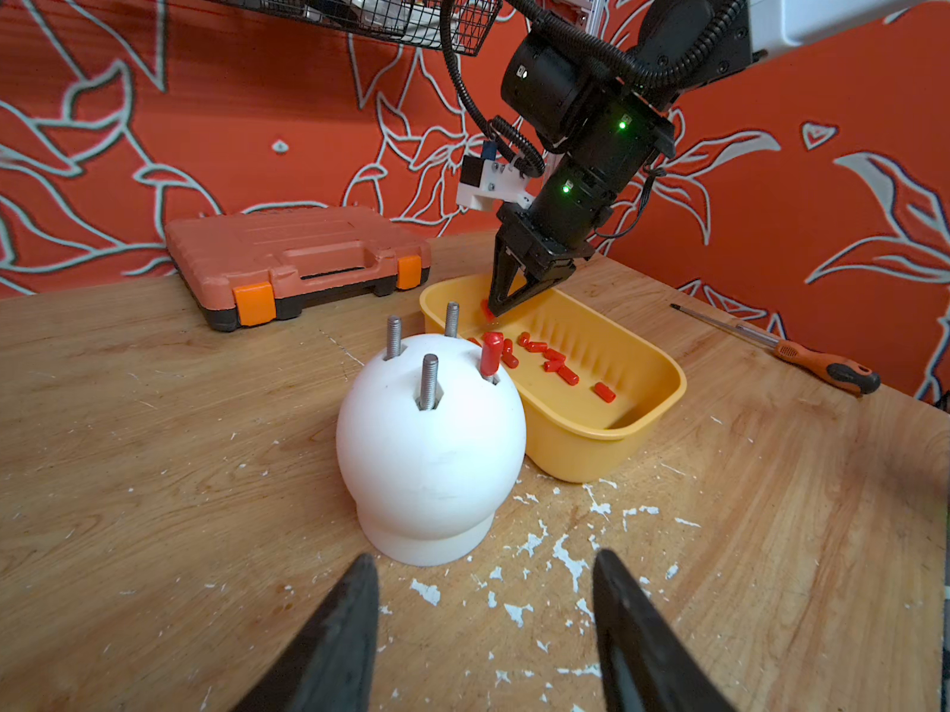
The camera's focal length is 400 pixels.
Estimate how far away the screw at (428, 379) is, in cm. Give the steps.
Actual size ≈ 2.9 cm
Edge pixels: (425, 410), (431, 354)
Apparent size = √((431 − 425)² + (410 − 354)²) = 56 px
Depth = focal length × actual size ÷ apparent size = 400 × 2.9 ÷ 56 = 20.7 cm
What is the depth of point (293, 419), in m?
0.33
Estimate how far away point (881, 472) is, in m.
0.39
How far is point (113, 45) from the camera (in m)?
0.40
